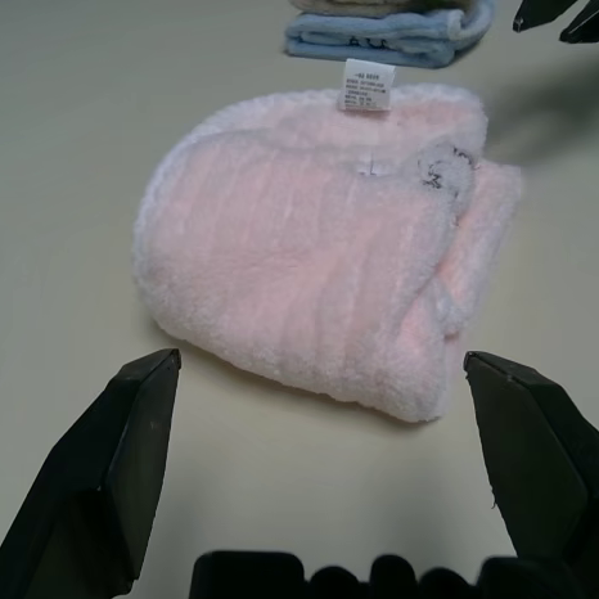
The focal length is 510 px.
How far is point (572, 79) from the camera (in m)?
0.37
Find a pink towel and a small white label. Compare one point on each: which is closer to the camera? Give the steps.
Pink towel: pixel (318, 241), depth: about 19.9 cm
Small white label: pixel (366, 80), depth: about 24.6 cm
Comparison: 19.9 < 24.6
Answer: pink towel
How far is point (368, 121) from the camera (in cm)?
25.6
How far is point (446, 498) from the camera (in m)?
0.17
